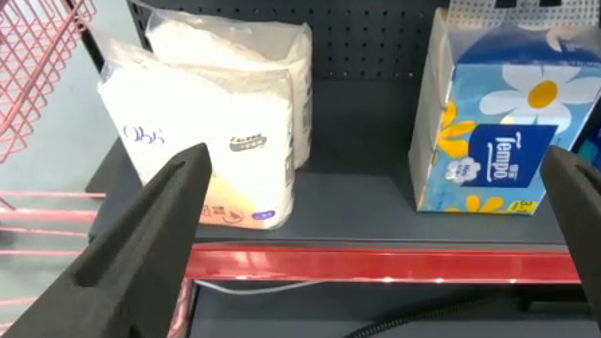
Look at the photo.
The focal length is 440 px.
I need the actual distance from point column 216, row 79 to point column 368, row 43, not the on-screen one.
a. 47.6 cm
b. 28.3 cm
b

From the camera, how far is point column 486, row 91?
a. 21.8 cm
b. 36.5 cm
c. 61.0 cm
b

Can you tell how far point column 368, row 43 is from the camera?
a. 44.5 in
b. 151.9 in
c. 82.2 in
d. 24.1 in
d

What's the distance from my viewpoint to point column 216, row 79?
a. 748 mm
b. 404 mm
b

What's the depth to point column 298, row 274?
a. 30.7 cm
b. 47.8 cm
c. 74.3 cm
b

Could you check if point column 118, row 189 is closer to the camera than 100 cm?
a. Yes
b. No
a

